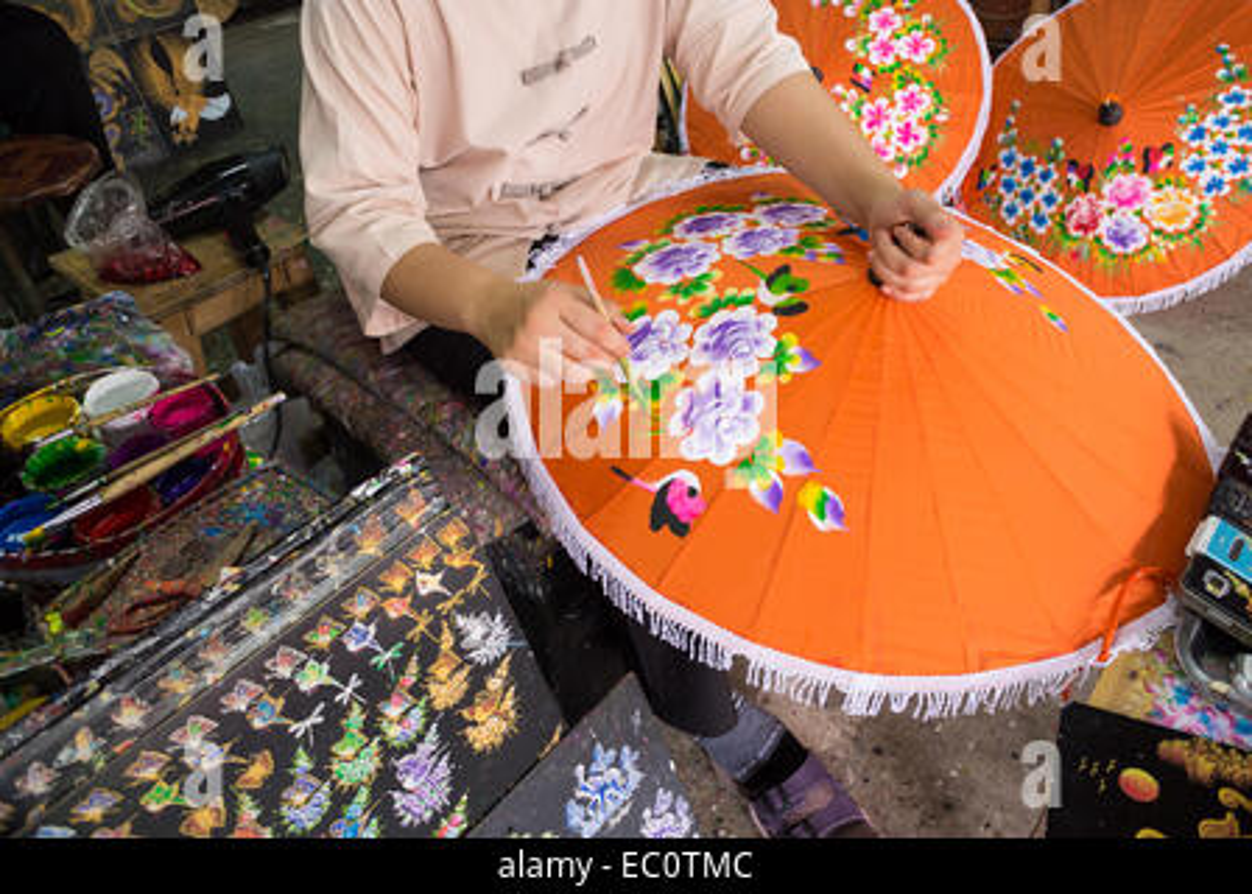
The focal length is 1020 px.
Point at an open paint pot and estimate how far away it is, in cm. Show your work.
Location: (62, 465)
Endpoints: (23, 479), (104, 451)
Span in the image = √((104 − 23)² + (479 − 451)²) = 86 px
True span ≈ 7.7 cm
Distance from the camera = focal length × true span / span in the image = 1020 × 7.7 / 86 = 91.3 cm
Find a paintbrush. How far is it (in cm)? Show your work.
Location: (146, 467)
Endpoints: (23, 537), (283, 395)
Span in the image = √((283 − 23)² + (537 − 395)²) = 296 px
True span ≈ 23.7 cm
Distance from the camera = focal length × true span / span in the image = 1020 × 23.7 / 296 = 81.7 cm
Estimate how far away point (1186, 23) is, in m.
1.24
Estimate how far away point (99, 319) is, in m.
1.12
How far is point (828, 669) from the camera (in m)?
0.71
